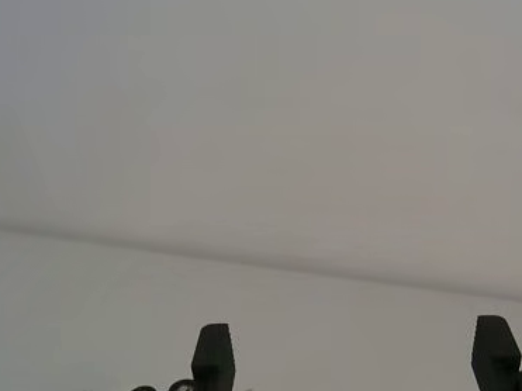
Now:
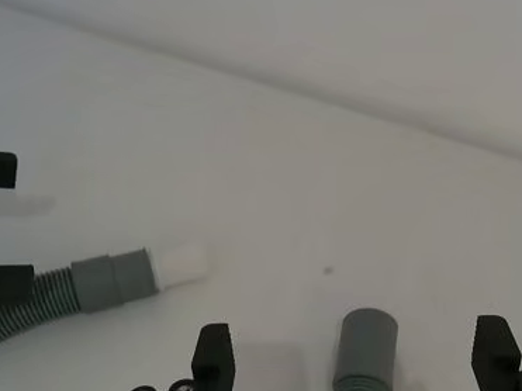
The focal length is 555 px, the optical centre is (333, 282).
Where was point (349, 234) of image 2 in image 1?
[265, 360]
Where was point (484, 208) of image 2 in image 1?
[376, 325]
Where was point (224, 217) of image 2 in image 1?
[154, 361]
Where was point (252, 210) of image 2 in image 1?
[179, 352]
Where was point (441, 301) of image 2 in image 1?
out of view
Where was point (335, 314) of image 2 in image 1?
out of view
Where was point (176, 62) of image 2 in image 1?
[101, 240]
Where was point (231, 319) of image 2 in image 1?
out of view
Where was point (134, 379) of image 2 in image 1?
out of view
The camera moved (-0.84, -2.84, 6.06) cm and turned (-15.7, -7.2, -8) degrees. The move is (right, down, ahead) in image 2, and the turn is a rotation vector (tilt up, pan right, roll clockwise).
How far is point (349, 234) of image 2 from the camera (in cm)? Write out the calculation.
In image 1: (265, 360)
Lens distortion: small
With the camera's turn undone = (265, 360) rotated by (15.7, 7.2, 8) degrees = (336, 202)
Disparity in y = 202 − 234 = -32 px
Pixels from centre = 202 − 282 = -80 px
Depth = (focal length × move down − pixels from centre × move ahead) / disparity = (555 × (-2.84) − (-80) × 6.06) / (-32) = (-1576.2 − (-484.8)) / (-32) = -1091.4 / (-32) = 34.1 cm
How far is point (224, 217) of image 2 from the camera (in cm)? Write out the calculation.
In image 1: (154, 361)
Lens distortion: small
With the camera's turn undone = (154, 361) rotated by (15.7, 7.2, 8) degrees = (230, 188)
Disparity in y = 188 − 217 = -29 px
Pixels from centre = 188 − 282 = -94 px
Depth = (focal length × move down − pixels from centre × move ahead) / disparity = (555 × (-2.84) − (-94) × 6.06) / (-29) = (-1576.2 − (-569.64)) / (-29) = -1006.56 / (-29) = 34.7 cm
